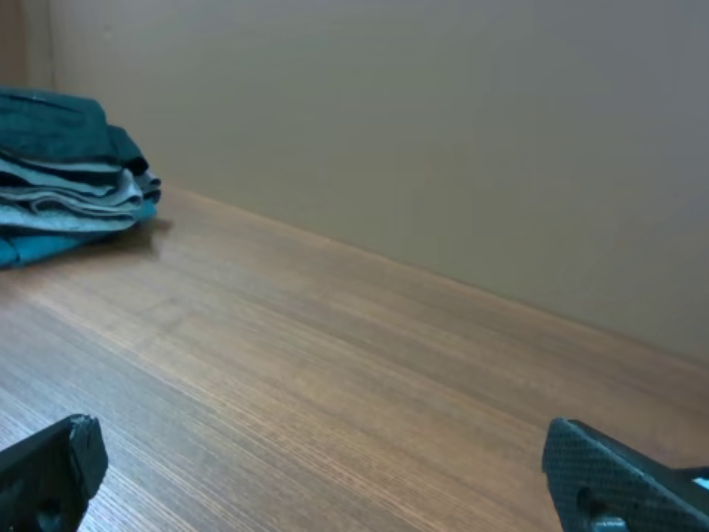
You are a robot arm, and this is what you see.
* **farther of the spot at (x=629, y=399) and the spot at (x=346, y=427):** the spot at (x=629, y=399)
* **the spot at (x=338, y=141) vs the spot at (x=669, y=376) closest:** the spot at (x=669, y=376)
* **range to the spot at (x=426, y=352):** 477 millimeters
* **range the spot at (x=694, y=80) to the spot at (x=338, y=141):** 390 millimeters
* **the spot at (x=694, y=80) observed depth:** 467 millimeters
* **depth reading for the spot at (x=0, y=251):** 480 millimeters
